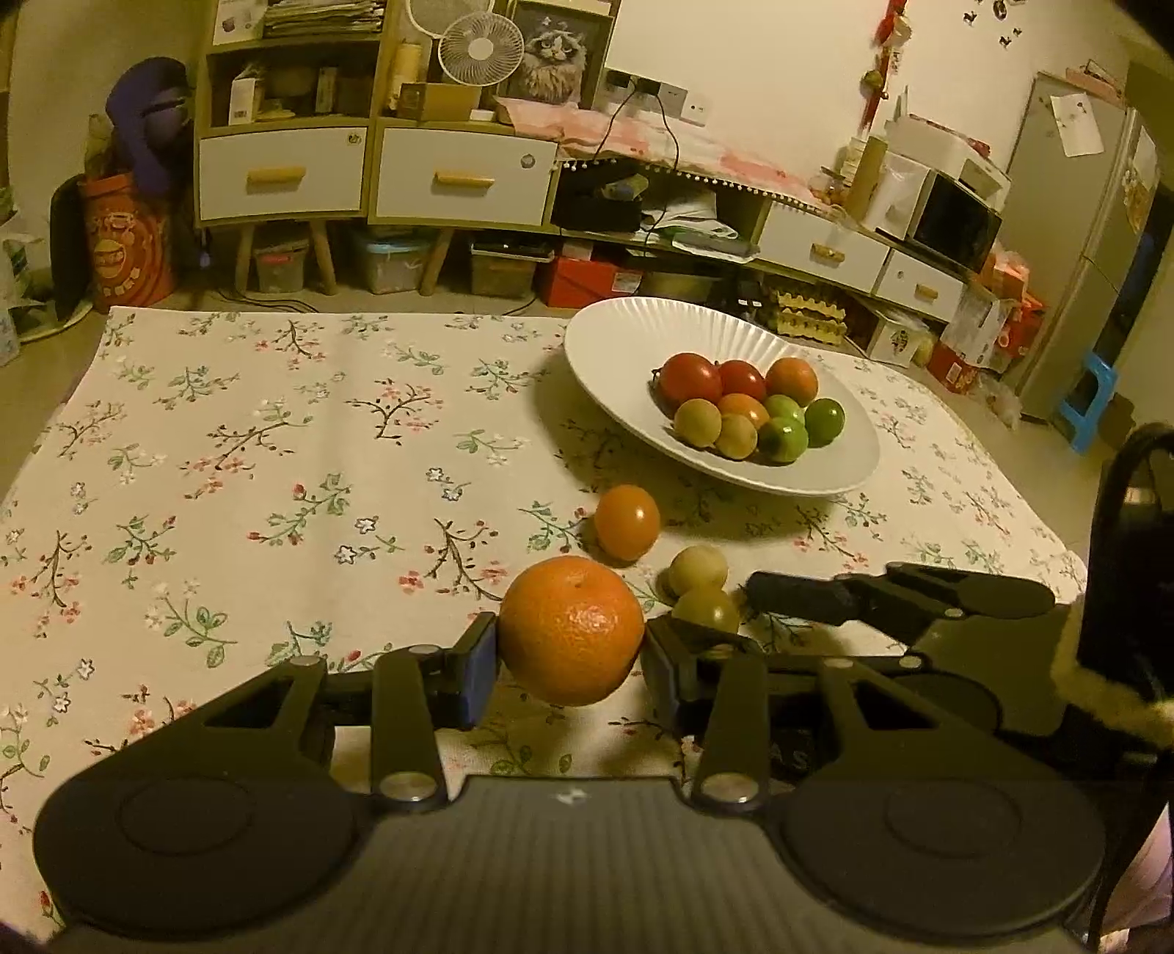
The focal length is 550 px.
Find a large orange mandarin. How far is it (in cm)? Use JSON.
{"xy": [569, 617], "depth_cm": 13.2}
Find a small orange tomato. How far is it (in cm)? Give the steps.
Pixel: (625, 518)
Opposite edges: (606, 552), (646, 492)
Apparent size = sqrt((646 - 606)**2 + (552 - 492)**2) = 72 px
Real size ~ 3.3 cm
Distance = focal length * real size / apparent size = 550 * 3.3 / 72 = 25.2 cm
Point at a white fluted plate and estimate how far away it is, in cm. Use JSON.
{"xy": [621, 339], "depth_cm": 34.8}
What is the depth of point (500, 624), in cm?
14.0
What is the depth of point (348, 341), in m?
0.33
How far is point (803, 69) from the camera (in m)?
1.09
